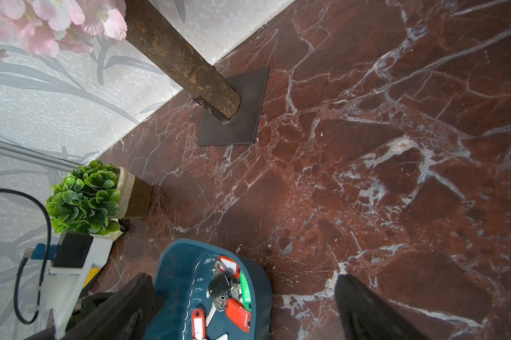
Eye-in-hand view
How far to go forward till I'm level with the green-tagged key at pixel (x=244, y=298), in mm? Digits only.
95

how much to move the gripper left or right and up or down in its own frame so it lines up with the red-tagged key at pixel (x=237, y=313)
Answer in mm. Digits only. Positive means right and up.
[-10, -184]

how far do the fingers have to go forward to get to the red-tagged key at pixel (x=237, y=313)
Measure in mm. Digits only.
88

